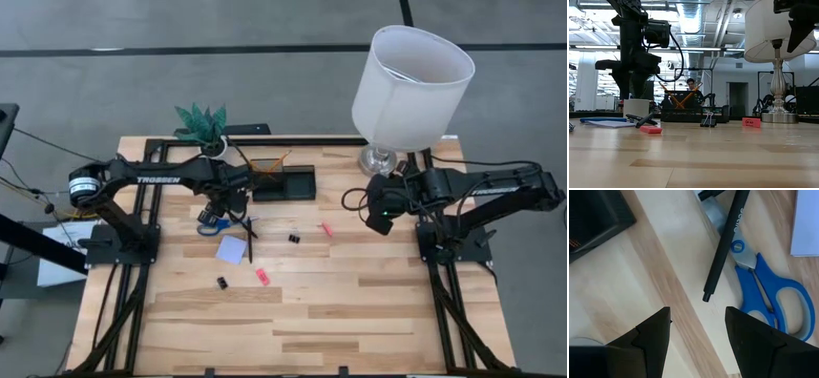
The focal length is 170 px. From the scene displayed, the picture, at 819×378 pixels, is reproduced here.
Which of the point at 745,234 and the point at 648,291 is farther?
the point at 648,291

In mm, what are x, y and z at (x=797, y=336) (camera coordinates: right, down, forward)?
(105, 53, 177)

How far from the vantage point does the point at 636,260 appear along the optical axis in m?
0.169

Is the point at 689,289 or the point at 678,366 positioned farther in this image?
the point at 678,366

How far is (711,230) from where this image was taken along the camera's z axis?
0.152 m

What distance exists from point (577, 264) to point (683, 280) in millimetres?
119

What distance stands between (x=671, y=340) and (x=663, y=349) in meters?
0.124

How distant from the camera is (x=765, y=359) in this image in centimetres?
6.6

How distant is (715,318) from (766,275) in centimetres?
6.8

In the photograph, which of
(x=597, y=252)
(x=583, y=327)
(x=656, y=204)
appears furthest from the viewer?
(x=583, y=327)

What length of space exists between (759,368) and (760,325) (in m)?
0.018

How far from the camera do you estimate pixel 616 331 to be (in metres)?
0.206

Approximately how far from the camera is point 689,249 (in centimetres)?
16.0

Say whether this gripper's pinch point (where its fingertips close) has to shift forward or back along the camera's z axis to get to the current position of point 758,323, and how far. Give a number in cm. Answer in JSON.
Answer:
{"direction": "back", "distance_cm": 2.7}

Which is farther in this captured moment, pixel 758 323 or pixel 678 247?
pixel 678 247

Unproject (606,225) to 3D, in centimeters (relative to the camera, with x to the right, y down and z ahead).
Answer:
(-8.4, -5.6, 15.6)

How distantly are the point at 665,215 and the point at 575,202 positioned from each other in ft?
0.283

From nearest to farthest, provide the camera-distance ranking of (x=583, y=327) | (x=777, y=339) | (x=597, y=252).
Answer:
(x=777, y=339), (x=597, y=252), (x=583, y=327)

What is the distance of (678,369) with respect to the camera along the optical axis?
21.8 cm

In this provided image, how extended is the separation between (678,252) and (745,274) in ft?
0.215

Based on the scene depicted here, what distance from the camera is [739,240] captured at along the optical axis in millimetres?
146

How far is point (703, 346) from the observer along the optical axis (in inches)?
7.86

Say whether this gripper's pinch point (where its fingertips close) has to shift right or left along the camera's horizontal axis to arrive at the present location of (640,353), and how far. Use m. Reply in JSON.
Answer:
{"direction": "left", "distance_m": 0.020}

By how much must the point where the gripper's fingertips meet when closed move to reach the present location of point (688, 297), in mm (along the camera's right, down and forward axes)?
(-10, -6, 68)

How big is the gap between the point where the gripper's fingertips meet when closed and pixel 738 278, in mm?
67

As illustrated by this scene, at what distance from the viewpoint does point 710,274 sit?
14.7 cm

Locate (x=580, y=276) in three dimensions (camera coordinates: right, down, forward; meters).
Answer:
(-0.129, -0.008, 0.183)
